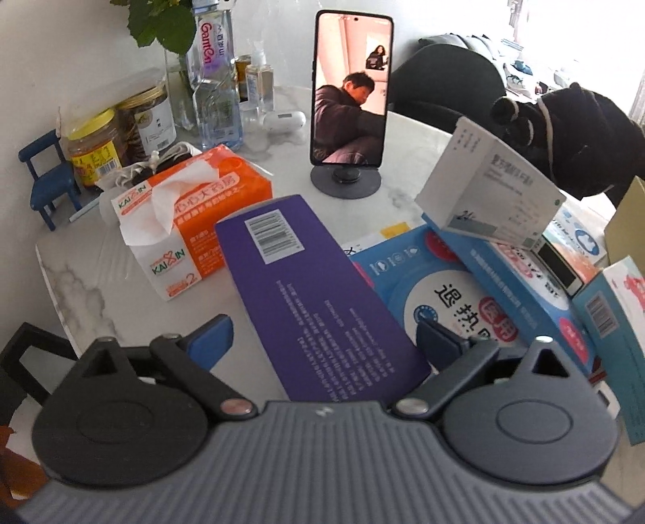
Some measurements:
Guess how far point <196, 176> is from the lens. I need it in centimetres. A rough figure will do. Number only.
22

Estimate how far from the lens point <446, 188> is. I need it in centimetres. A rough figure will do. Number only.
16

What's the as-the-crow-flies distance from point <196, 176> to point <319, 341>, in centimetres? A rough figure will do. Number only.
17

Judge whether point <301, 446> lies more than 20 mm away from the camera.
Yep

